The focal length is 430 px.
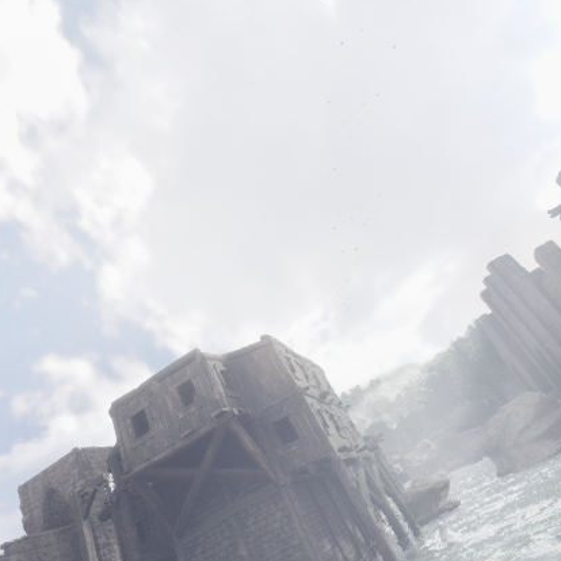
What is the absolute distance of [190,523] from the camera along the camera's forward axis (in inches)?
662

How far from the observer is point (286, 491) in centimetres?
1600

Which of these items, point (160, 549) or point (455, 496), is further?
point (455, 496)

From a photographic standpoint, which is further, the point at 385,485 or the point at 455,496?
the point at 455,496

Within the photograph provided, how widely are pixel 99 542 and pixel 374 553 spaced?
55.2 ft

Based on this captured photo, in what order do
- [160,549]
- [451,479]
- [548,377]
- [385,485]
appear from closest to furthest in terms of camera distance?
1. [160,549]
2. [385,485]
3. [451,479]
4. [548,377]

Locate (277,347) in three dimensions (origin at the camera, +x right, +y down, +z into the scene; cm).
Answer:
(-21, 311, 1932)

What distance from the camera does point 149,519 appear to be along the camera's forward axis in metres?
20.1

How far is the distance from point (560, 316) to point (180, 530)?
31101 mm

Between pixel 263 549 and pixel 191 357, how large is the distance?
25.0 ft

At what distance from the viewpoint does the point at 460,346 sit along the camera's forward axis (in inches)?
2818

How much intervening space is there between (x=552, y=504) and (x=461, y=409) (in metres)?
67.5

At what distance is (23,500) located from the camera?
95.5 feet

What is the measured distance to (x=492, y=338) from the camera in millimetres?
55974

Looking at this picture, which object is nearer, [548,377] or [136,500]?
[136,500]

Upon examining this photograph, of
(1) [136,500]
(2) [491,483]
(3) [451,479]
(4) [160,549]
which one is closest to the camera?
(4) [160,549]

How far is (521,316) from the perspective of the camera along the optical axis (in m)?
42.7

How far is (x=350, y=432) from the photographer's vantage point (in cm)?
2167

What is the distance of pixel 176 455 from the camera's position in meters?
16.8

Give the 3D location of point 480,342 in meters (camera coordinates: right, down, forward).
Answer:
(27.12, 8.76, 60.00)

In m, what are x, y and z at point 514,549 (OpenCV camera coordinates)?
(6.86, 8.00, 12.71)

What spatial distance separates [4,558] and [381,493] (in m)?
20.2

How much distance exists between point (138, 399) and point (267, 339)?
19.4 feet
